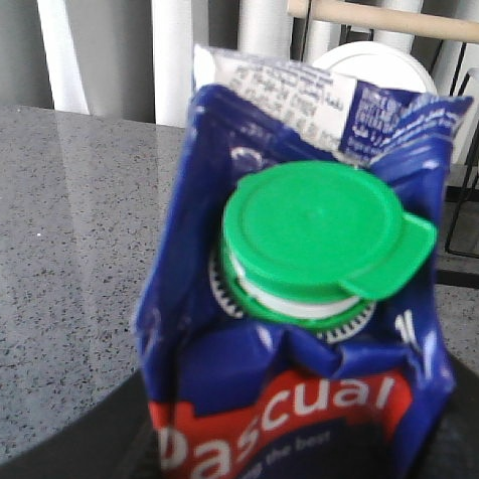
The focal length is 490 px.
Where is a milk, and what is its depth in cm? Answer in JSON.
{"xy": [286, 352], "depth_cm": 7.4}
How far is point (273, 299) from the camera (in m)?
0.072
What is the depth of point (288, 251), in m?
0.071
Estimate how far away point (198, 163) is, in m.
0.077
